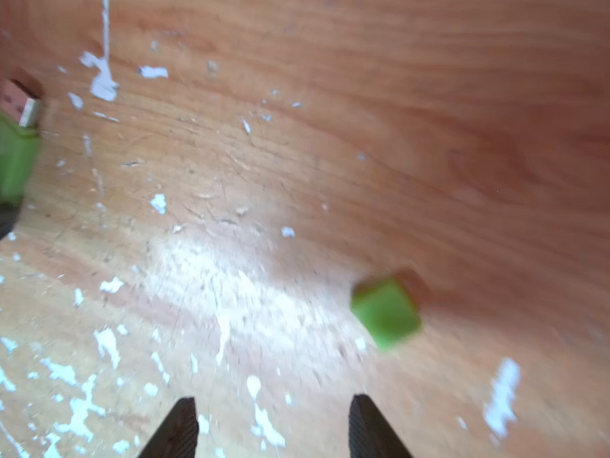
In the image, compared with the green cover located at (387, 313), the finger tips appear lower.
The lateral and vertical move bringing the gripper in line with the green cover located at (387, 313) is 3.6 centimeters right and 1.4 centimeters up.
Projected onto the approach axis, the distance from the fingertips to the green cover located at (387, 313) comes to 2.4 centimeters.
